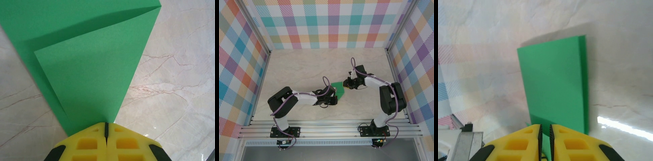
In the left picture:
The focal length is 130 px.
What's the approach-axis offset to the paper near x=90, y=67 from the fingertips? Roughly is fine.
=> 1 cm
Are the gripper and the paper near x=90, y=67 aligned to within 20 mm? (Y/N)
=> N
